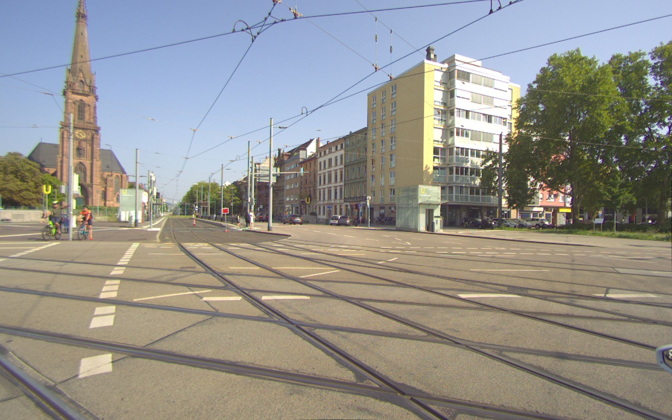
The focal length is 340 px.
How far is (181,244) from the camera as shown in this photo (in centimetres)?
1510

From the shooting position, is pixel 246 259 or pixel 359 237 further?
pixel 359 237

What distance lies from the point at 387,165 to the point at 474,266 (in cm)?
4779

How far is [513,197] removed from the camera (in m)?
37.6

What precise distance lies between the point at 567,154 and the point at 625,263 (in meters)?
33.6

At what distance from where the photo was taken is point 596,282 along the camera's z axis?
760 centimetres

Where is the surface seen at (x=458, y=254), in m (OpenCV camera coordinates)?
(4.43, 1.49, 12.74)

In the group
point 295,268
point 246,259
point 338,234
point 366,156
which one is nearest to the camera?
point 295,268

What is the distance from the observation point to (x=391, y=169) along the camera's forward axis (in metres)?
56.0

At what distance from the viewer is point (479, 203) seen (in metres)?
54.4

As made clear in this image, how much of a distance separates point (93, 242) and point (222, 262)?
29.4 ft

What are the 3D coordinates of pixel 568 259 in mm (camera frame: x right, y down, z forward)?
(7862, 1530, 11793)

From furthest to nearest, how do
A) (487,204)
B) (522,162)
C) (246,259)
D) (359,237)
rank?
(487,204), (522,162), (359,237), (246,259)

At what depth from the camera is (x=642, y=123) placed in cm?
3770

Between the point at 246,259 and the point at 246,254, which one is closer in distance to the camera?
the point at 246,259

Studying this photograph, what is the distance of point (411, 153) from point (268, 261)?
43869 mm

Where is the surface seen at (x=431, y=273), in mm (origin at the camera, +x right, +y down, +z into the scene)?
(2330, 1460, 8629)

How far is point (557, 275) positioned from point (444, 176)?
145ft

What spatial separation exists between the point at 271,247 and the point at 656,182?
1822 inches

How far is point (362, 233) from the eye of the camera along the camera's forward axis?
2306 cm

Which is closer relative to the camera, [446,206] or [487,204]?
[446,206]

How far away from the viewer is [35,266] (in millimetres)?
8799

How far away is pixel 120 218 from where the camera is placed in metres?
43.4
